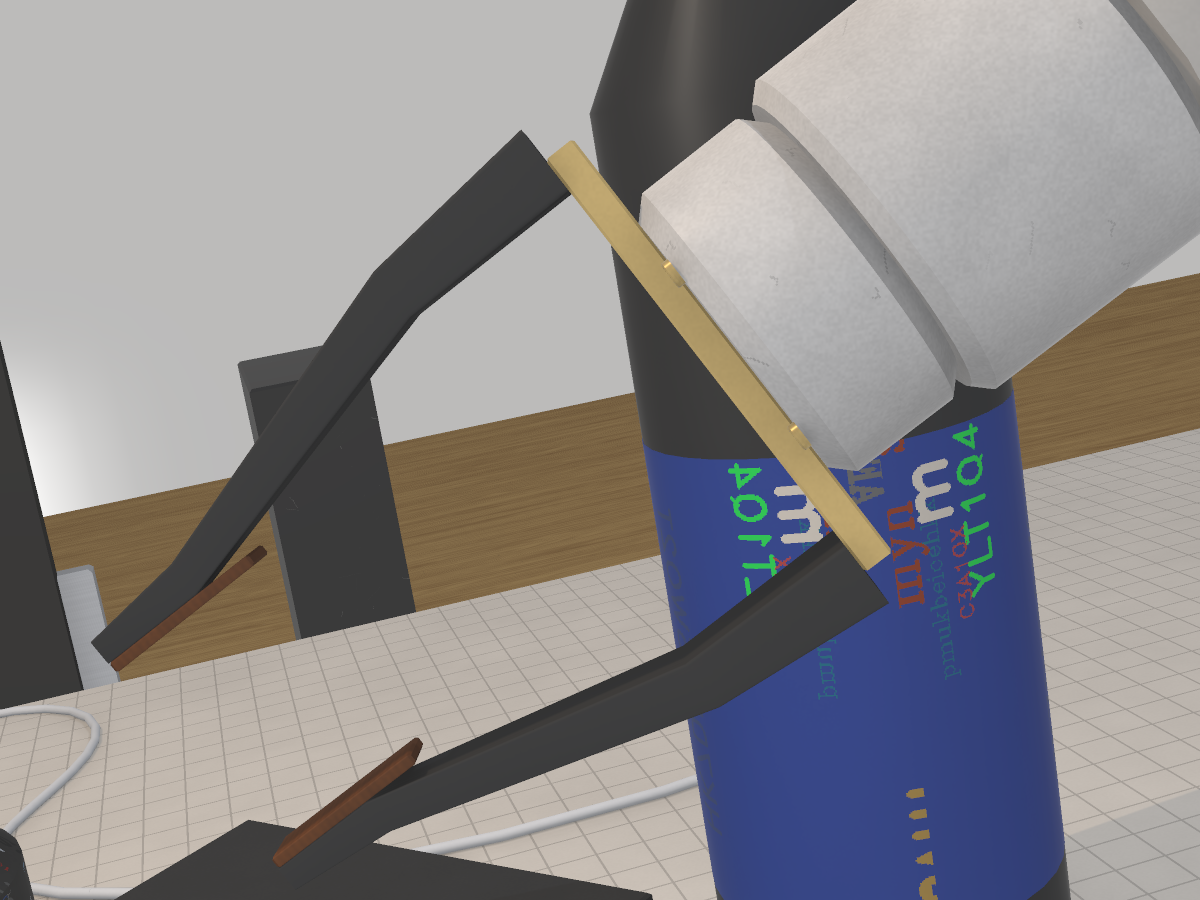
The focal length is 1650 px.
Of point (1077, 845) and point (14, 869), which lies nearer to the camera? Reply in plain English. Point (14, 869) is in front.
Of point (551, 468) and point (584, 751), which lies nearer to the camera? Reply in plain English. Point (584, 751) is in front.
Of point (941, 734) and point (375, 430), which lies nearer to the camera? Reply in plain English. Point (941, 734) is in front.
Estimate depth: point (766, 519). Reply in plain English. Roughly 0.360 m from the viewpoint.
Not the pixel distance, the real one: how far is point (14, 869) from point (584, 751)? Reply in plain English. About 0.098 m, straight-line.
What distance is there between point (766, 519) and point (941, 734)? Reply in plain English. My estimate is 0.063 m.
